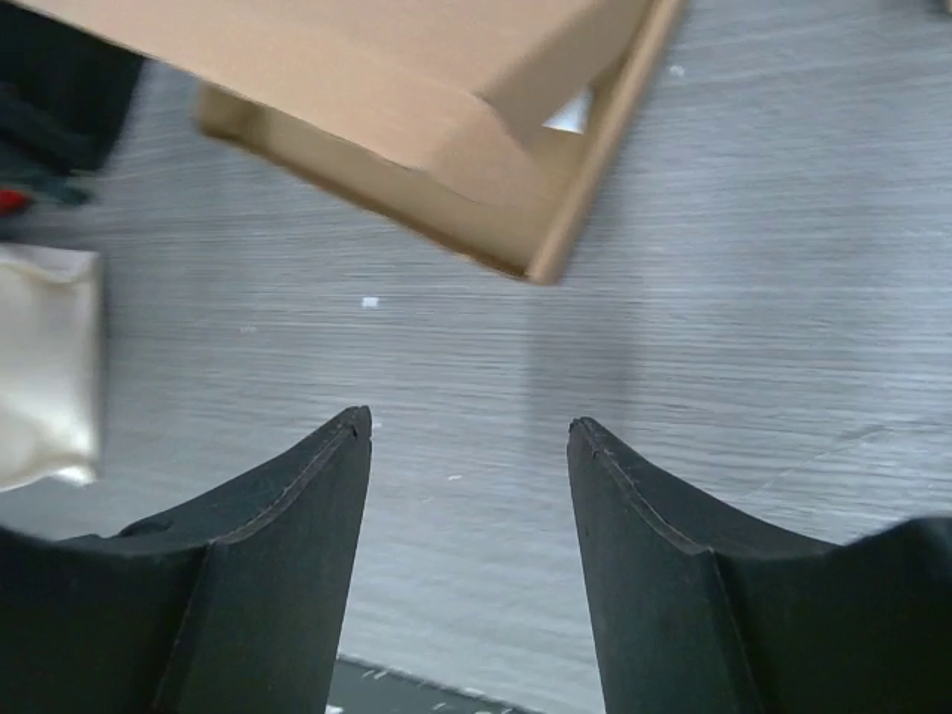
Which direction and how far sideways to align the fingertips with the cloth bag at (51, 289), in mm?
left: 249 millimeters
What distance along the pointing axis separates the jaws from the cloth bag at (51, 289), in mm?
164 millimeters
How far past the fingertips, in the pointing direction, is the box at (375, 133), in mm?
46 millimeters
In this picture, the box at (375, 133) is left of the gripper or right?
left
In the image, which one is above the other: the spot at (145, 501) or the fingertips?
the fingertips
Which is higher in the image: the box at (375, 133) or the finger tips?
the box at (375, 133)
